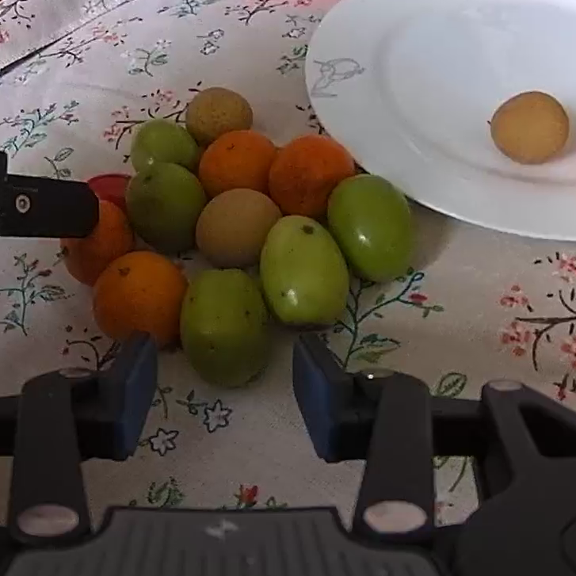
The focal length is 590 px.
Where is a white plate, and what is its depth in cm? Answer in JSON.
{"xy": [415, 59], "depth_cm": 25.6}
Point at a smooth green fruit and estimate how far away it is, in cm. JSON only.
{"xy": [305, 277], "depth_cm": 17.4}
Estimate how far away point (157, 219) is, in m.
0.210
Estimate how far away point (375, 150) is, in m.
0.212
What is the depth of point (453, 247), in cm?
18.9
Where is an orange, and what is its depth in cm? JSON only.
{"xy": [138, 295], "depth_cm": 18.2}
